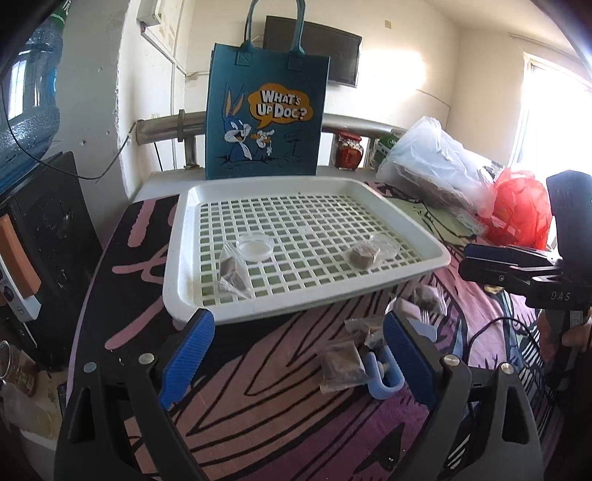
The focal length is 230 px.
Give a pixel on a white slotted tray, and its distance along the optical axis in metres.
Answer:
[178, 259], 0.183 metres

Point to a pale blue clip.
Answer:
[383,374]

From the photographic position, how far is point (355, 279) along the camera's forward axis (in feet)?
0.613

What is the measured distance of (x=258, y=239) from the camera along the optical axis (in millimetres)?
259

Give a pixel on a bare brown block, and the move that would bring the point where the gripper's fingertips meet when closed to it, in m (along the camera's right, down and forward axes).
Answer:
(365,255), offset (0.070, -0.027, 0.099)

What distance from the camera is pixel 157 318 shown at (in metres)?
0.168

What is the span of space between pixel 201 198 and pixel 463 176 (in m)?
0.562

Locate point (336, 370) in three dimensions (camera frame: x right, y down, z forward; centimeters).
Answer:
(2.7, 8.3, 13.8)

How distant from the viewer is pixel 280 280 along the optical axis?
0.214 m

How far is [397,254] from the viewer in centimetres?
27.3

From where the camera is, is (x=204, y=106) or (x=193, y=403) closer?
(x=193, y=403)

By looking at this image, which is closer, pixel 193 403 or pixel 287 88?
pixel 193 403

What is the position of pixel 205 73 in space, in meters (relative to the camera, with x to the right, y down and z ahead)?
(-0.597, -1.131, 1.051)

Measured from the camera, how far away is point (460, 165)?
0.415 metres

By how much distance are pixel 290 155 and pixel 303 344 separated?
1.383ft

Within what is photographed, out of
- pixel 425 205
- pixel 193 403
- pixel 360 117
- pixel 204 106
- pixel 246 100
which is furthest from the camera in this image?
pixel 360 117

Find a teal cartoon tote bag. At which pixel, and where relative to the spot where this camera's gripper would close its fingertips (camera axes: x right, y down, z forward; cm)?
[266, 111], offset (-6.5, -32.4, 28.5)

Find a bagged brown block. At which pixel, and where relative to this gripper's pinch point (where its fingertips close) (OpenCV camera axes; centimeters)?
(233, 274), offset (-5.1, -1.4, 4.6)

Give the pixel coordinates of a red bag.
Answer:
(522,211)

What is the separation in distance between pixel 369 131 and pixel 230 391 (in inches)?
27.89

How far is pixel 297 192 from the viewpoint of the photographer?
14.86 inches

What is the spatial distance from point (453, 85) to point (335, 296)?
2929 millimetres

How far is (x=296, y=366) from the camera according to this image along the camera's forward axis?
15.7 centimetres
